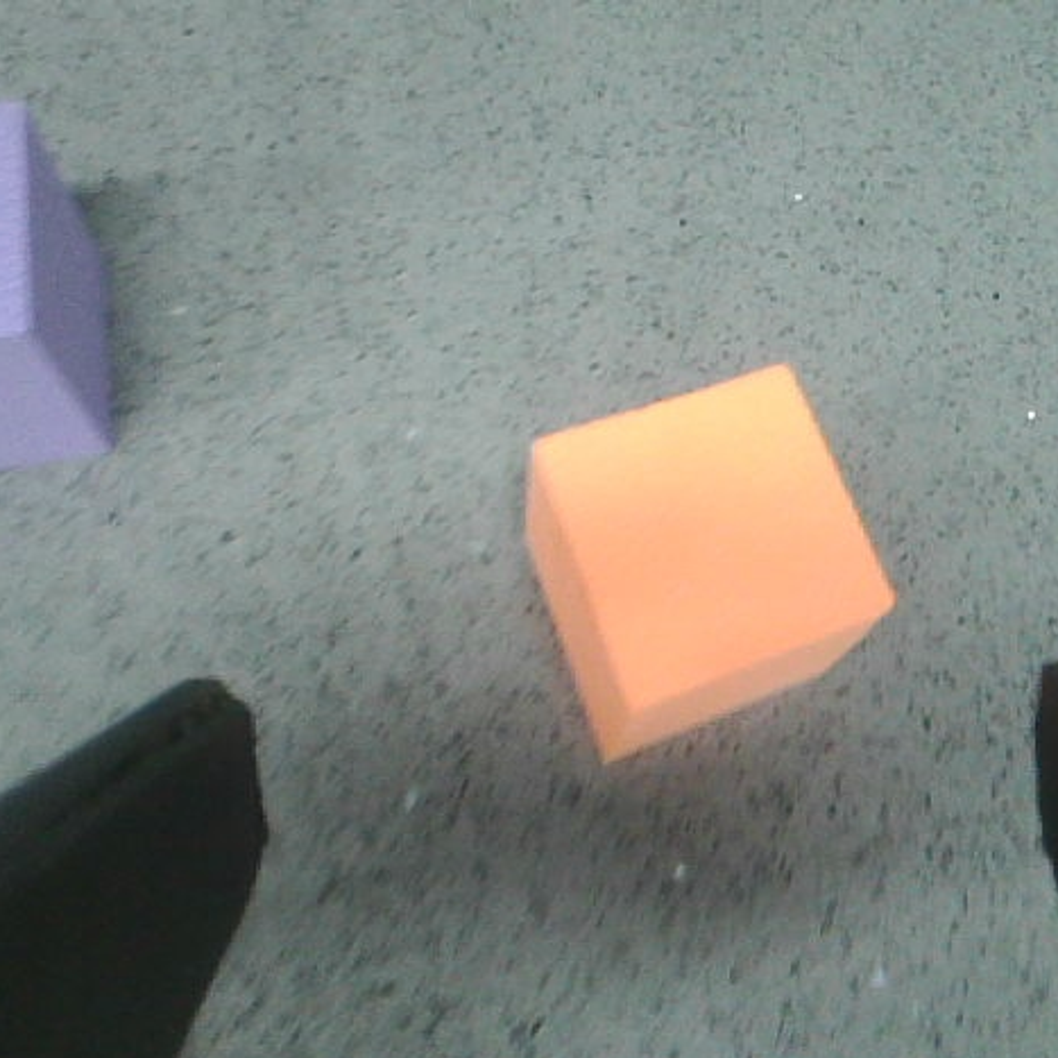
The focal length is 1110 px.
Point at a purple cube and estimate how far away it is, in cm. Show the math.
Location: (12, 270)
Endpoints: (15, 105), (15, 465)
Apparent size = 465 − 105 = 360 px
Physical size ≈ 8.3 cm
Depth = focal length × physical size / apparent size = 1110 × 8.3 / 360 = 25.6 cm
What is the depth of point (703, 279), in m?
0.326
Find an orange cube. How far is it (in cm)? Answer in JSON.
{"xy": [701, 549], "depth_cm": 22.3}
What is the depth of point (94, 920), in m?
0.074
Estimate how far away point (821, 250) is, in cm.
33.4
